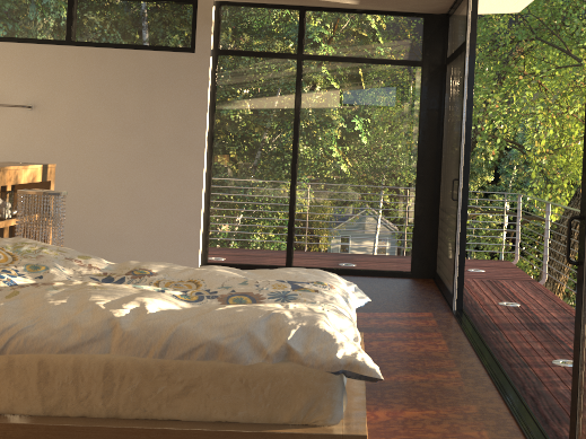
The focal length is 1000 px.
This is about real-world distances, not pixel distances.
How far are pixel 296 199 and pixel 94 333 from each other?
5.98m

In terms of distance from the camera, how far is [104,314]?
3509 mm

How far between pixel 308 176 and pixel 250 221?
26.9 inches

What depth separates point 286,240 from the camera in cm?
940

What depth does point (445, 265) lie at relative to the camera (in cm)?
823

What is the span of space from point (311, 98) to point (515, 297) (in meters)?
2.65

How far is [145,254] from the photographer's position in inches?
369

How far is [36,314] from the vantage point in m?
3.52

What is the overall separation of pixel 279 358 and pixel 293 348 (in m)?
0.06

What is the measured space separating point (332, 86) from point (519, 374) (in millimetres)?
4478

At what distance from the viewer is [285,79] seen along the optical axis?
929 cm

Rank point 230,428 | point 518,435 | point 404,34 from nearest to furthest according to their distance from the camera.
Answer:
point 230,428, point 518,435, point 404,34

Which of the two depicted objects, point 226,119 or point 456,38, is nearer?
point 456,38

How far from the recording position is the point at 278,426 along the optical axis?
3365 mm

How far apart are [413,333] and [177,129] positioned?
3.64 m

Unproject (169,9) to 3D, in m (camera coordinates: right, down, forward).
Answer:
(-1.13, -1.94, 9.29)

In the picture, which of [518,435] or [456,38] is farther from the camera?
[456,38]

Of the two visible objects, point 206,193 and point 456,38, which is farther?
point 206,193

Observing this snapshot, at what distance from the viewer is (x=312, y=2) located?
8.33 m

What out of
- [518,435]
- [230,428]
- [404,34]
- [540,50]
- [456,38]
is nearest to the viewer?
[230,428]

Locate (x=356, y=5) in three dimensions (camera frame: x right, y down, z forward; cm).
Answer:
(52, -178, 821)

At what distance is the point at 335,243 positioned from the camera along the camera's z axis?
9.37 m

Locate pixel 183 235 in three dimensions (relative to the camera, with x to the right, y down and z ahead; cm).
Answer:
(-99, 14, 935)
